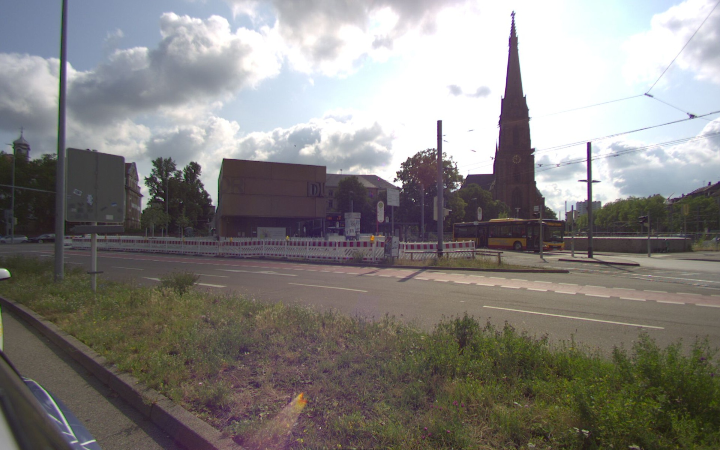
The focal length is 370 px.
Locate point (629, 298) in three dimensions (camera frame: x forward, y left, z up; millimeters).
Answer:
(8759, -6445, -1707)

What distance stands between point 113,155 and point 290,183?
24.5 meters

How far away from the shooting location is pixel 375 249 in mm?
18536

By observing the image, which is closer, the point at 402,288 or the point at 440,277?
the point at 402,288

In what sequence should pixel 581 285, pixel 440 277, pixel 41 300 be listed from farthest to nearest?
pixel 440 277, pixel 581 285, pixel 41 300

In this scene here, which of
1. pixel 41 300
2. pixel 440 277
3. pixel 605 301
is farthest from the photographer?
pixel 440 277

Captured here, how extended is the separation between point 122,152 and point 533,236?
29867mm

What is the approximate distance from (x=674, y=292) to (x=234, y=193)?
2895 centimetres

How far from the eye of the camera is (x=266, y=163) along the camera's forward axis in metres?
32.7

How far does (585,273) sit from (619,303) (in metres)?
7.93

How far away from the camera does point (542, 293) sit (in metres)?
9.59

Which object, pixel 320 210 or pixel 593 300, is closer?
pixel 593 300

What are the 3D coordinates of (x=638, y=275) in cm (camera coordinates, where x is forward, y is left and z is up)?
(1440, -1092, -195)

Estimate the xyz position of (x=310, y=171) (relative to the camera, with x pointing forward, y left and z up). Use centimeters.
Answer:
(3420, 403, 466)

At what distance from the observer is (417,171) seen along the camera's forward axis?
261 feet

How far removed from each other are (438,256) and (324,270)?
6346 millimetres

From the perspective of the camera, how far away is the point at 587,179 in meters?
23.5

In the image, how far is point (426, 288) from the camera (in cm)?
1030

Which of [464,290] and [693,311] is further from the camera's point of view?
[464,290]

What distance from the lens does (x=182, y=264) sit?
64.3 ft

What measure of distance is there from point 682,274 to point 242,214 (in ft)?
93.0

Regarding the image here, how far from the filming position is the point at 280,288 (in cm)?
1079

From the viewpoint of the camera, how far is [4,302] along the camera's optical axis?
24.6 feet
